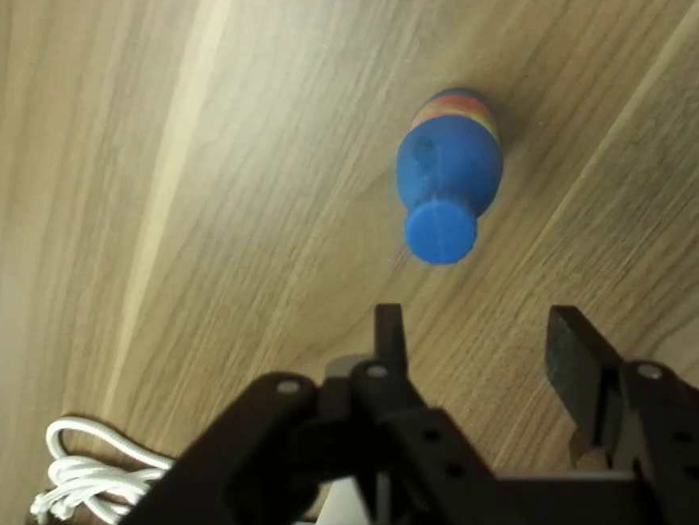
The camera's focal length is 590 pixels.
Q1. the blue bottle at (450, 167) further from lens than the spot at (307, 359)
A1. No

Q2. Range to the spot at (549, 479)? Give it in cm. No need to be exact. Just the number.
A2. 10

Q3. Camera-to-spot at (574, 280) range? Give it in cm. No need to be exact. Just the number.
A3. 25

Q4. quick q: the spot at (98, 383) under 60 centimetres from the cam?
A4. Yes

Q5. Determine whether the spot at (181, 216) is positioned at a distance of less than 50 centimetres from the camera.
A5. Yes

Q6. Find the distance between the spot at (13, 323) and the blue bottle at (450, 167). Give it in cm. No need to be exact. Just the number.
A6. 28

